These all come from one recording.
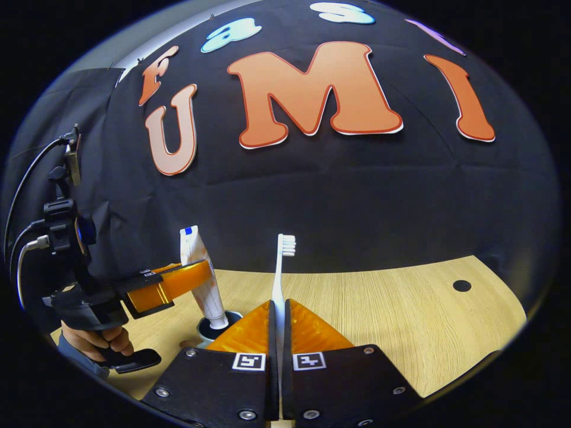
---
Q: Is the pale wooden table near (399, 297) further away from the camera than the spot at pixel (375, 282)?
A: No.
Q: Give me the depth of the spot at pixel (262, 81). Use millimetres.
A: 333 mm.
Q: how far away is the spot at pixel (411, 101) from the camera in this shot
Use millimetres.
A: 254 mm.
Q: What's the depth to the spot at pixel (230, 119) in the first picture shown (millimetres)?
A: 397 mm.
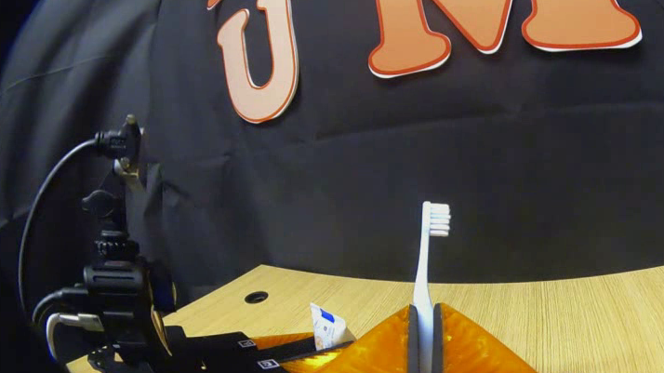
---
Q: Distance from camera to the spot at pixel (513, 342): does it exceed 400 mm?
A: No.
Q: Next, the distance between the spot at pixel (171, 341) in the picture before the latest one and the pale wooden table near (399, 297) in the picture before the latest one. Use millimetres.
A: 486 mm.
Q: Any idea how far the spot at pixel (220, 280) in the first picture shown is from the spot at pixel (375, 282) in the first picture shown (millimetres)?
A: 432 mm.
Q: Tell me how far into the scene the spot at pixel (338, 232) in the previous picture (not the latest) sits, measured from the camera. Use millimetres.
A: 431 mm.
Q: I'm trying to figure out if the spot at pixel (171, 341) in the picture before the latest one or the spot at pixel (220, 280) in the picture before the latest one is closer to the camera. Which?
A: The spot at pixel (171, 341) in the picture before the latest one.
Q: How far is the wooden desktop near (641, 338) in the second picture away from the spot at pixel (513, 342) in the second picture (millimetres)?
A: 165 mm.
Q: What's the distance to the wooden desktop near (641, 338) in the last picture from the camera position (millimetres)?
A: 149 mm.
